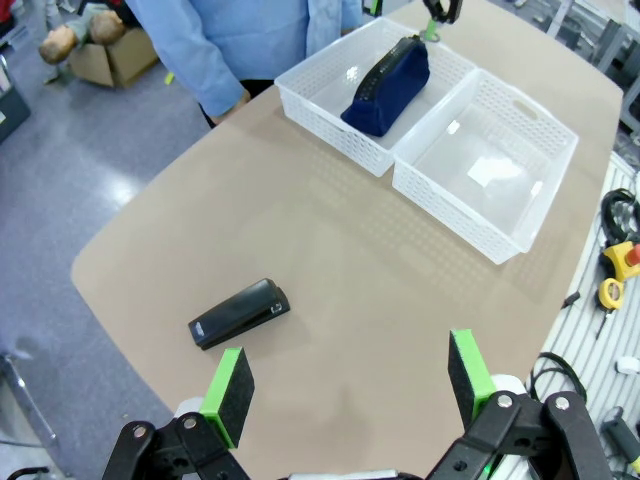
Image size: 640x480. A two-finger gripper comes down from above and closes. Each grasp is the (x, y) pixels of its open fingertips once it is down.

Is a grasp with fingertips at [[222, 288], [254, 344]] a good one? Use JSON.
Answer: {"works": true}

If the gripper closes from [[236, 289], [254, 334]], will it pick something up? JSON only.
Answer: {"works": true}

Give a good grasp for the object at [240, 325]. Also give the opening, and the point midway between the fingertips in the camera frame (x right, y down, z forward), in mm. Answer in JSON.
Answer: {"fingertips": [[226, 291], [253, 339]], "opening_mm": 67, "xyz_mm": [-94, 80, 413]}

